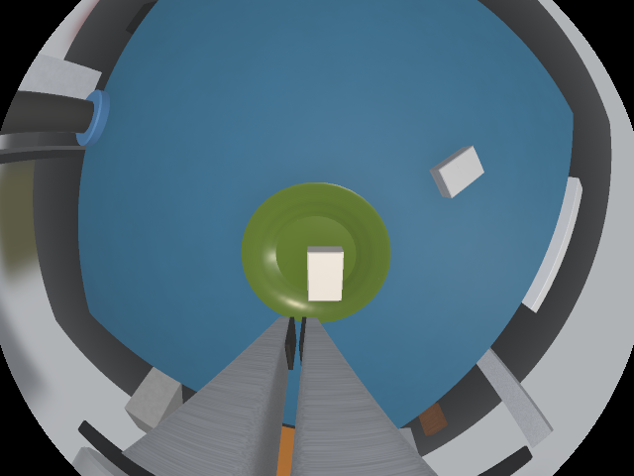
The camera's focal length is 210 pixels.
- What depth would a depth sensor at the camera report for the block at pixel [325, 273] in mm?
- around 180 mm
- Does pixel [245, 331] lie farther from the camera than the plate at pixel [314, 226]?
- yes
- what is distance between pixel [245, 331] and the plate at pixel [314, 226]
[mm]
- around 159 mm
- How far do you reckon pixel [170, 154] is from the block at pixel [325, 273] in mm?
- around 206 mm
- Please tell me the depth of pixel [356, 179] as seen from the camera. [mm]
- around 184 mm
- Along the viewing direction, how far away is pixel [460, 233] in mm?
- around 197 mm
- How far back from the lens is pixel [443, 215] in mm?
- around 192 mm
